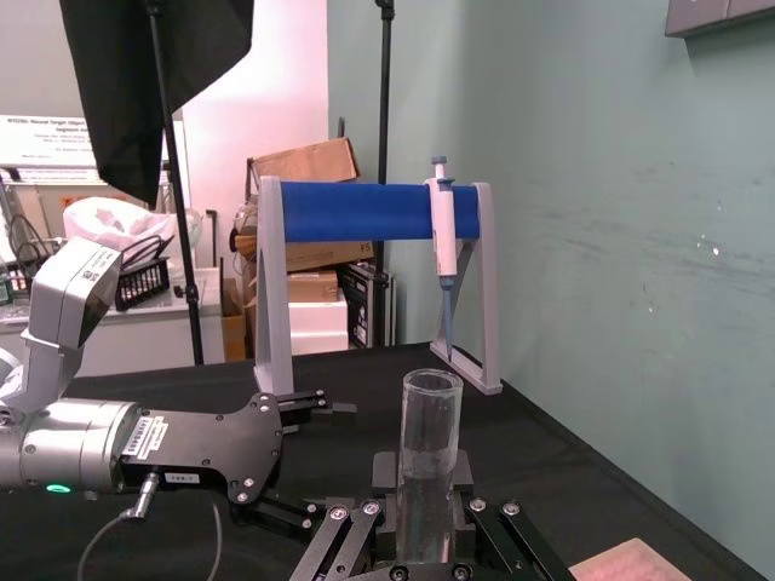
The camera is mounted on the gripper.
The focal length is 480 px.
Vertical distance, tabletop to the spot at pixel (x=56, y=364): 0.20 m.
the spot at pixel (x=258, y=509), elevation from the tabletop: 0.10 m.
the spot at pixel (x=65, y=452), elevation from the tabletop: 0.13 m.
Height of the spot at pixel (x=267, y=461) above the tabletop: 0.11 m.
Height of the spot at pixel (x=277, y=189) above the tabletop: 0.27 m.
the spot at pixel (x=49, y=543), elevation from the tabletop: 0.00 m.
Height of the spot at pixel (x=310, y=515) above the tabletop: 0.10 m.
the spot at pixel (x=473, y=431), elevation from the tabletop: 0.00 m.
